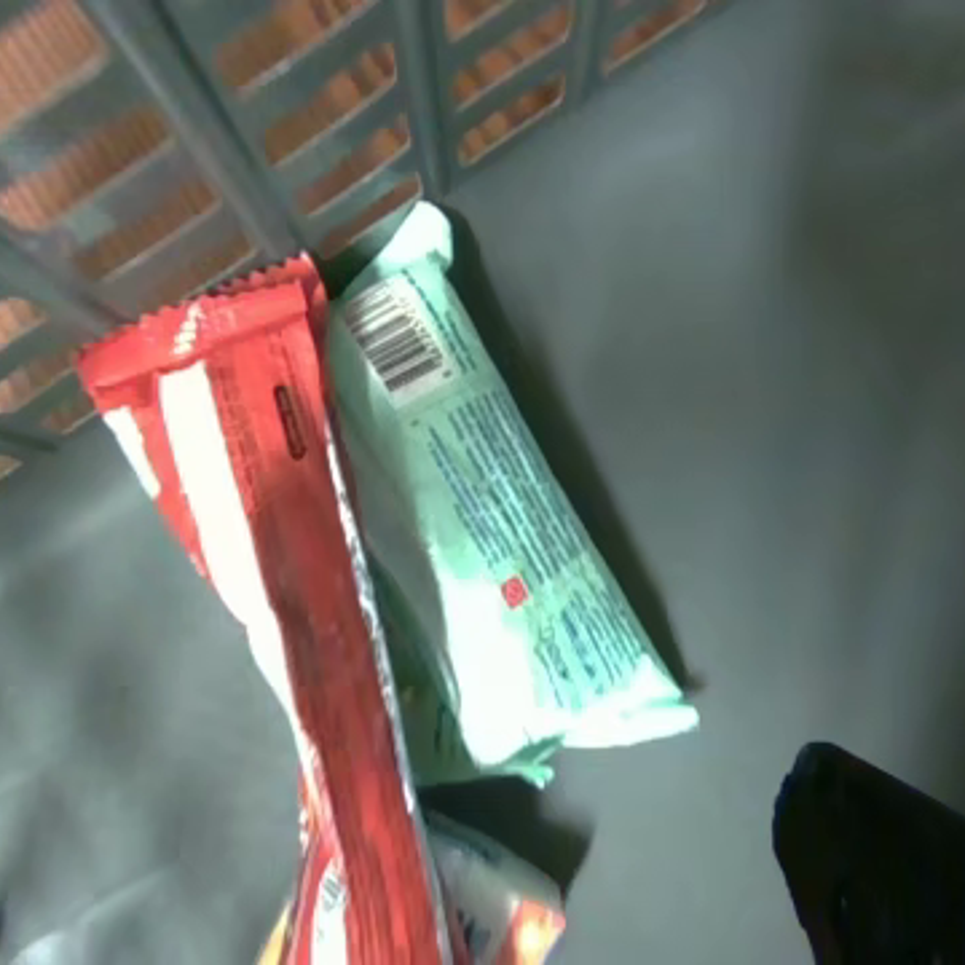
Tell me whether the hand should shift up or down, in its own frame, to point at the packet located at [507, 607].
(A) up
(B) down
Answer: (B) down
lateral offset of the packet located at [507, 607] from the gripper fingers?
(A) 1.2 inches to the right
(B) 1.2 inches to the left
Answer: (A) 1.2 inches to the right
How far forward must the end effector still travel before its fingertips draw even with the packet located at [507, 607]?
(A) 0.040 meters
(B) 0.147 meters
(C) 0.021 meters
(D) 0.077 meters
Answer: (D) 0.077 meters
